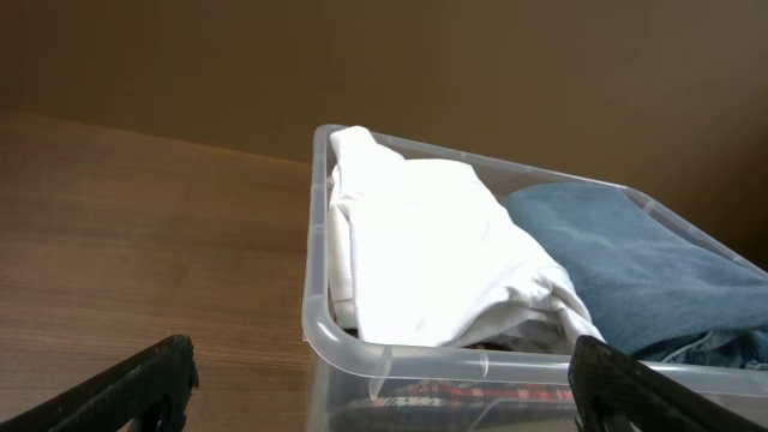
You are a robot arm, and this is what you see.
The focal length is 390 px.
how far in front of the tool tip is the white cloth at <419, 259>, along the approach 12.7 centimetres.
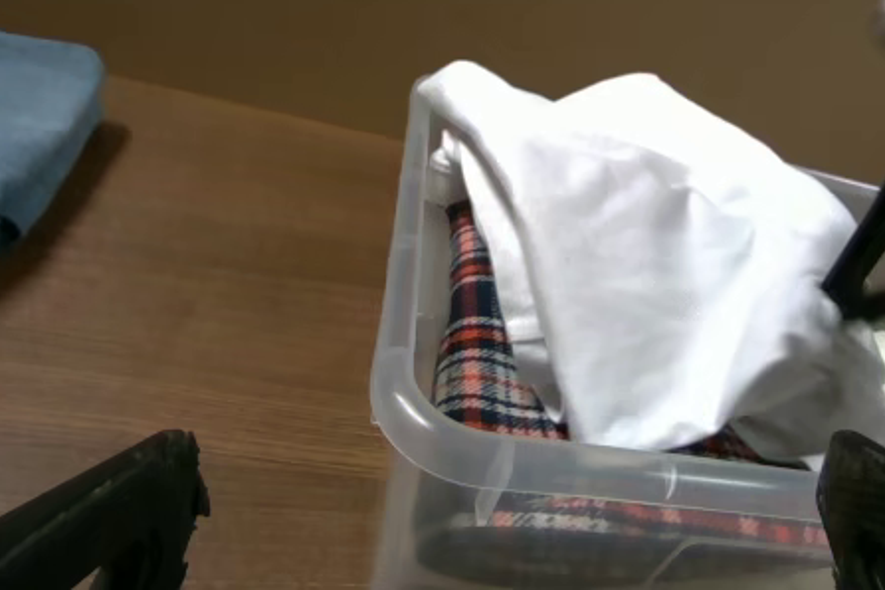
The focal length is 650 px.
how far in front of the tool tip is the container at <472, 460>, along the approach 4.0 centimetres.
